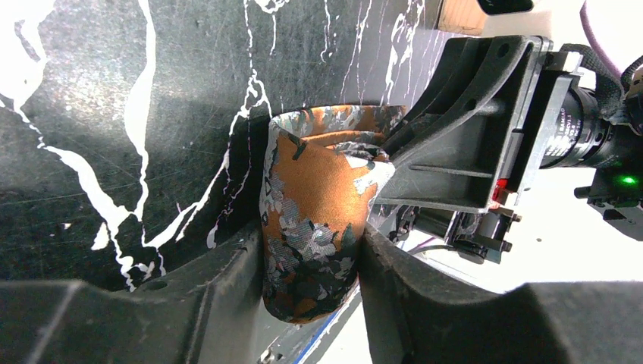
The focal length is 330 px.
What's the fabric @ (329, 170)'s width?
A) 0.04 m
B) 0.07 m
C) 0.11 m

A

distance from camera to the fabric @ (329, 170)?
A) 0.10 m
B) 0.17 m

A

